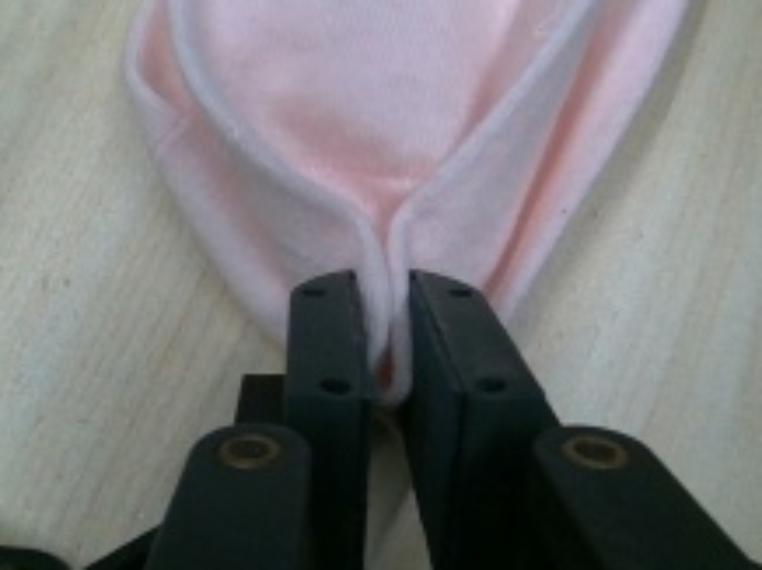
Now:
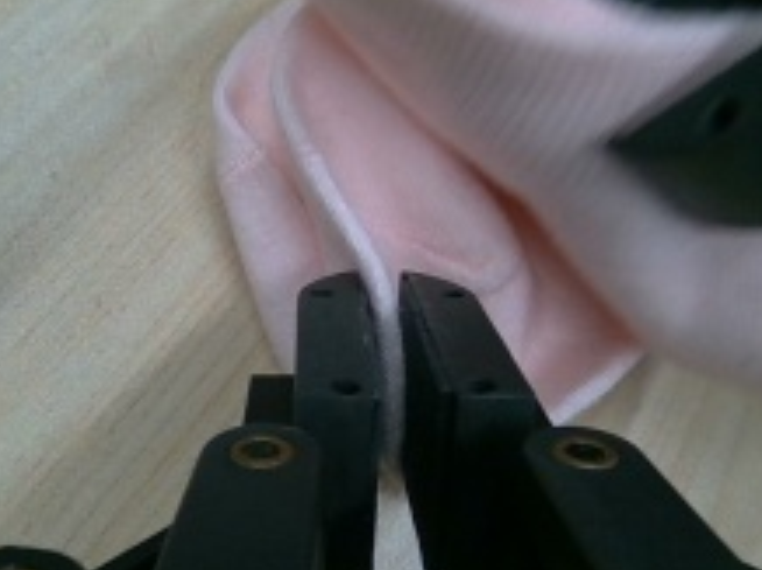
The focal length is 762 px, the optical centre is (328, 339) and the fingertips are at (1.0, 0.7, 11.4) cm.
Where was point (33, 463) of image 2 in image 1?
[20, 443]
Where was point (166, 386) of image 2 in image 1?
[122, 344]
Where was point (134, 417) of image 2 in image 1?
[100, 380]
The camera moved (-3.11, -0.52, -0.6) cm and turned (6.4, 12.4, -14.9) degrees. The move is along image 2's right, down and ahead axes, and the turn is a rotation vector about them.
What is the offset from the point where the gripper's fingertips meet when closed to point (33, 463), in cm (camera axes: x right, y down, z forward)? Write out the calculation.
Same point in image 1: (20, 443)
Lens distortion: small
Corrected for the turn = (20, 443) rotated by (-6.4, -12.4, 14.9) degrees = (-232, 431)
Disparity in x = -232 - 33 = -265 px
Pixels from centre = -232 - 328 = -560 px
Depth = (focal length * move right - pixels from centre * move ahead) / disparity = (762 * (-3.11) - (-560) * (-0.6)) / (-265) = (-2369.82 - 336) / (-265) = -2705.82 / (-265) = 10.2 cm
Right of the camera = (x - centre x) * depth / focal length = (33 - 328) * 10.2 / 762 = -3.9 cm
Down from the camera = (y - centre y) * depth / focal length = (463 - 339) * 10.2 / 762 = 1.7 cm
From the fingertips = (right, down, depth) - fingertips = (-3.9, 1.7, 10.2) - (1.0, 0.7, 11.4) = (-4.9, 1.0, -1.2) cm
Between the fingers? maybe
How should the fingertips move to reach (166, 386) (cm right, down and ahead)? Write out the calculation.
Same point in image 1: (122, 344)
Lens distortion: small
Corrected for the turn = (122, 344) rotated by (-6.4, -12.4, 14.9) degrees = (-74, 352)
Disparity in x = -74 - 166 = -240 px
Pixels from centre = -74 - 328 = -402 px
Depth = (focal length * move right - pixels from centre * move ahead) / disparity = (762 * (-3.11) - (-402) * (-0.6)) / (-240) = (-2369.82 - 241.2) / (-240) = -2611.02 / (-240) = 10.9 cm
Right of the camera = (x - centre x) * depth / focal length = (166 - 328) * 10.9 / 762 = -2.3 cm
Down from the camera = (y - centre y) * depth / focal length = (386 - 339) * 10.9 / 762 = 0.7 cm
From the fingertips = (right, down, depth) - fingertips = (-2.3, 0.7, 10.9) - (1.0, 0.7, 11.4) = (-3.3, 0.0, -0.5) cm
Between the fingers? maybe
